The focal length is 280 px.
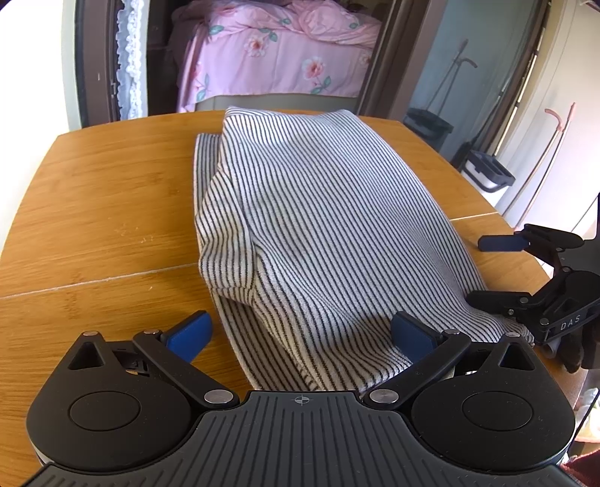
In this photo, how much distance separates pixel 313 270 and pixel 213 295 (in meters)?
0.059

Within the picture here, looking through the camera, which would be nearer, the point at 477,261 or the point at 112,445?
the point at 112,445

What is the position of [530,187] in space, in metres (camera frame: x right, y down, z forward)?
(1.076, -0.282, 0.963)

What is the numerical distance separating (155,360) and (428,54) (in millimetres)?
914

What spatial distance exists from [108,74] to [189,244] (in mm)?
501

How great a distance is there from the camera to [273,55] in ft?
3.247

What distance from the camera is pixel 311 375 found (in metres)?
0.122

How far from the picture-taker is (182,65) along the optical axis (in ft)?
3.000

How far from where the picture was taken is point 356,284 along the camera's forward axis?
0.530 ft

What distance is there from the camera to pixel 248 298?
146mm

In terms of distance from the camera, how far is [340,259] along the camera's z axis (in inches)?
6.72

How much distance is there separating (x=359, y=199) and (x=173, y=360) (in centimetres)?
17.2

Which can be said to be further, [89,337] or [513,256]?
[513,256]

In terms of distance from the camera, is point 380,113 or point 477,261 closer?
point 477,261

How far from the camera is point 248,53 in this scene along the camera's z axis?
36.99 inches

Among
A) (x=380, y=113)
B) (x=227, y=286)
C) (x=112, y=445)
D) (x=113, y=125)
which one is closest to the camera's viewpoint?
(x=112, y=445)

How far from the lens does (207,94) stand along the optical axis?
1003 millimetres

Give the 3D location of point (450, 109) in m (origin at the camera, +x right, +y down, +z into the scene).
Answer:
(0.820, -0.760, 1.250)

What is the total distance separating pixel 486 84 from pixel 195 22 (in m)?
1.430

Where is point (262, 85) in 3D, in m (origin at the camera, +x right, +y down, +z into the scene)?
(-0.171, -0.714, 1.090)

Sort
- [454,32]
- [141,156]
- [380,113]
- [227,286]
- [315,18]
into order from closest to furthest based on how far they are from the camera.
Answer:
[227,286]
[141,156]
[380,113]
[315,18]
[454,32]

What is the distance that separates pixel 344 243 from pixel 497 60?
5.068 ft

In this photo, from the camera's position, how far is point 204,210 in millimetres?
179
